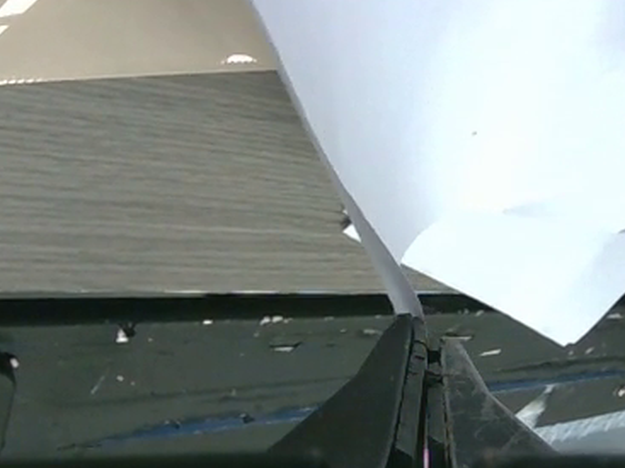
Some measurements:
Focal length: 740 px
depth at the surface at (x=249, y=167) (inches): 9.6
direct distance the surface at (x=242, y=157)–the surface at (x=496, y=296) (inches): 6.4
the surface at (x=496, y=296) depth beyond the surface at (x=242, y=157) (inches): 4.2
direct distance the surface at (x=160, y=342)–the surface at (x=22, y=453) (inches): 2.5
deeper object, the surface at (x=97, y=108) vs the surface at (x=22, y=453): surface at (x=22, y=453)
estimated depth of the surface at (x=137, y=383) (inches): 11.4
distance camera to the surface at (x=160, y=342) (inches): 11.0
